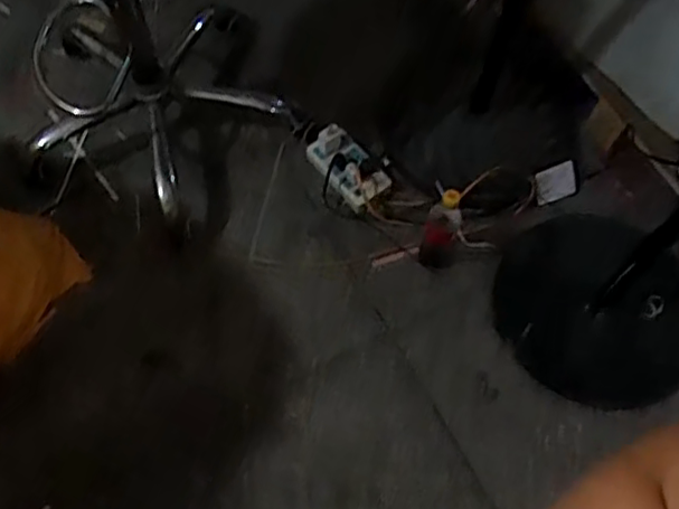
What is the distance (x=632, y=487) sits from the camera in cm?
35.5

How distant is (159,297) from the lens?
5.096 feet

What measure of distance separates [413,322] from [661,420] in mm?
491

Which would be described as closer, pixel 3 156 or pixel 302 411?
pixel 302 411

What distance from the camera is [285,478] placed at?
1283 mm

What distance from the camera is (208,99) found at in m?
1.537

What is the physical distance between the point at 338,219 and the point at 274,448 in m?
0.526

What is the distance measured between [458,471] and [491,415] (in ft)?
0.417

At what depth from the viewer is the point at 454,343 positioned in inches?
56.05

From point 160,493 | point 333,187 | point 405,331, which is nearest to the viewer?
point 160,493

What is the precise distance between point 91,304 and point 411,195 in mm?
732

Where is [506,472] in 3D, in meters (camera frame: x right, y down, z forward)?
(0.303, 0.396, 1.293)

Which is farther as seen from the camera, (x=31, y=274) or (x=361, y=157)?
(x=361, y=157)

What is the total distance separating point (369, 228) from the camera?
1.559m

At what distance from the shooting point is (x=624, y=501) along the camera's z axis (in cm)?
35.3

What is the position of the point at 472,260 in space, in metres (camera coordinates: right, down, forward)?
(0.285, 0.012, 1.528)

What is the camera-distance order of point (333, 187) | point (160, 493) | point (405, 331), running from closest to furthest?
point (160, 493)
point (405, 331)
point (333, 187)

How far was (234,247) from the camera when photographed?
1583 millimetres

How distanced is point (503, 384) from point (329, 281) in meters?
0.433

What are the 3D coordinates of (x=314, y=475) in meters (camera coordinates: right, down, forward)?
(-0.045, 0.401, 1.281)

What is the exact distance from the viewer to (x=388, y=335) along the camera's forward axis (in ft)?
4.597

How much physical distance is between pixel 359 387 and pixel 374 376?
3.6 cm

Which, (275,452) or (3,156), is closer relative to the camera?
(275,452)
